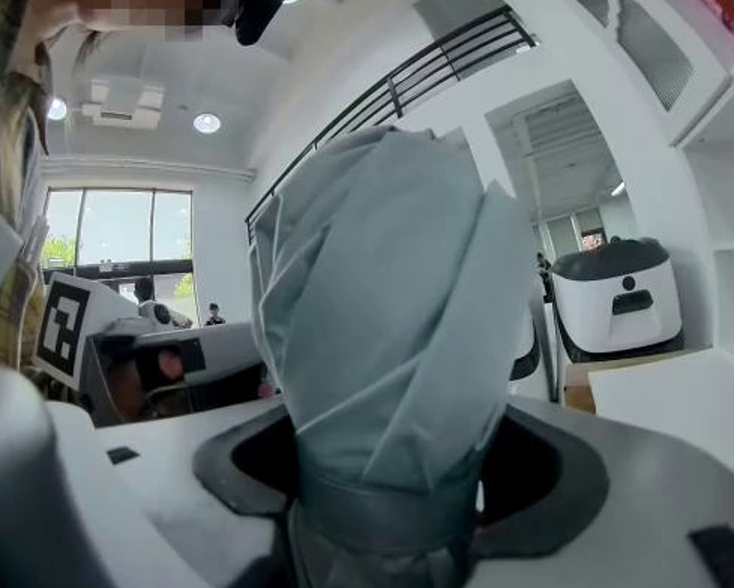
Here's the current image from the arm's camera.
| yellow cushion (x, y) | can't see any yellow cushion |
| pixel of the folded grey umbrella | x=383, y=321 |
